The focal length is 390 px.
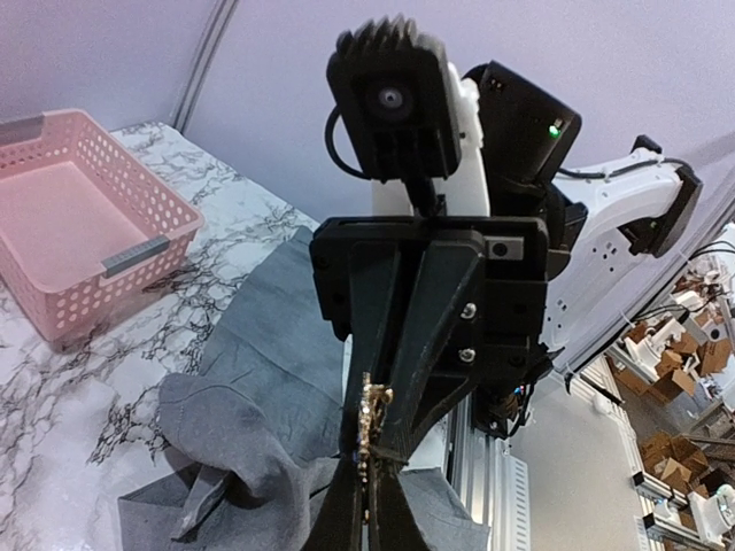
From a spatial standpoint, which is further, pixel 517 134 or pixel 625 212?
pixel 625 212

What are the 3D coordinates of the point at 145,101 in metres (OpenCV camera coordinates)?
(-0.407, -0.312, 0.605)

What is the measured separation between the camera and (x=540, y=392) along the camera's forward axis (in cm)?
69.2

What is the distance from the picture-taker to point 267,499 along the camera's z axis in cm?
20.5

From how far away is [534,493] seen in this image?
18.59 inches

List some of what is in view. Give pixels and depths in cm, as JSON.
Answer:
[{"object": "pink plastic basket", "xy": [105, 300], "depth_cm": 32.3}]

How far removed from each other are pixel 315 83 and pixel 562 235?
0.566 metres

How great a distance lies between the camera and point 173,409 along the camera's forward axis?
24.8 cm

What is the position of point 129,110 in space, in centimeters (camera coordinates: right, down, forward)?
(-42.5, -28.6, 58.0)

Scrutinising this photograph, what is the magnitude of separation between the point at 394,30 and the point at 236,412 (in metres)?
0.222

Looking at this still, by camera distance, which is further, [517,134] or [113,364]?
[113,364]

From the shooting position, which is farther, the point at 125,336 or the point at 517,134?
the point at 125,336

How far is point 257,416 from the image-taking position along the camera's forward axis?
230 millimetres

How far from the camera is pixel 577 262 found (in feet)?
1.505

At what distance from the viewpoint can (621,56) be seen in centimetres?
50.1

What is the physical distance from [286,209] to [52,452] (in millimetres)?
538

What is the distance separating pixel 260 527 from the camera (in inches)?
7.24

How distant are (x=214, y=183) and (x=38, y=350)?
0.420 metres
